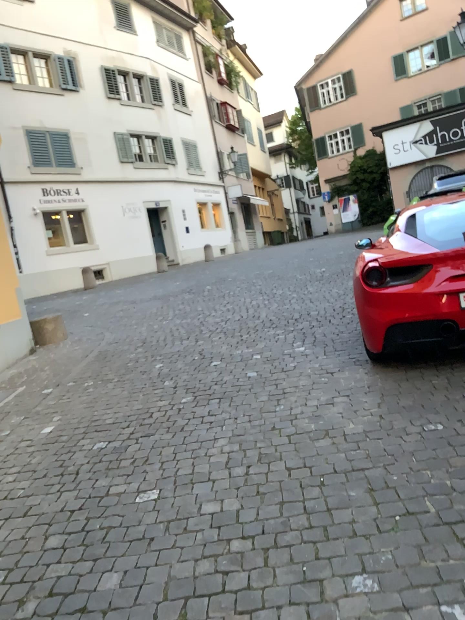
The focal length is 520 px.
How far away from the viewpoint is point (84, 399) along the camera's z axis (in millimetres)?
4844

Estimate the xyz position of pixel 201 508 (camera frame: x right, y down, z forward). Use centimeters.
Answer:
(-15, 102, 258)

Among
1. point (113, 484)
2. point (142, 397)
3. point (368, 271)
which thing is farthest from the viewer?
point (142, 397)

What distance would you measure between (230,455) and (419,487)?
1.13 m

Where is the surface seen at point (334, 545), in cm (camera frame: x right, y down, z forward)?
(42, 99, 212)

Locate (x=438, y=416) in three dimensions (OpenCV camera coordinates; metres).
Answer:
(1.23, 0.67, 3.08)

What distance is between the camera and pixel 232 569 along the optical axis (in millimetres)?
2100

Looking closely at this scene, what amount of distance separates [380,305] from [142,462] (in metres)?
1.96

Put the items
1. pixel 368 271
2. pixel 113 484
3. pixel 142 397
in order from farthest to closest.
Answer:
pixel 142 397, pixel 368 271, pixel 113 484

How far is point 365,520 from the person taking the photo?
88.2 inches

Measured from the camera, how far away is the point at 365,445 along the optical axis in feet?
9.49

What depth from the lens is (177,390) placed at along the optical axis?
4.66 metres

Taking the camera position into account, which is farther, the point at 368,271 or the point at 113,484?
the point at 368,271

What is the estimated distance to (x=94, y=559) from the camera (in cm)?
233

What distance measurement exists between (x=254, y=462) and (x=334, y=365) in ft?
5.43

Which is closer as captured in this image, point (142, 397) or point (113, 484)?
point (113, 484)

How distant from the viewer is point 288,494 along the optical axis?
2564 mm

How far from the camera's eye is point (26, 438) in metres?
4.03

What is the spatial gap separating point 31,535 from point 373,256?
292 centimetres

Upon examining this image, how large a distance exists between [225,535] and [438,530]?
90cm

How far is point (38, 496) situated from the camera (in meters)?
3.03

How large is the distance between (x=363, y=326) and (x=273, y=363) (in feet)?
3.51
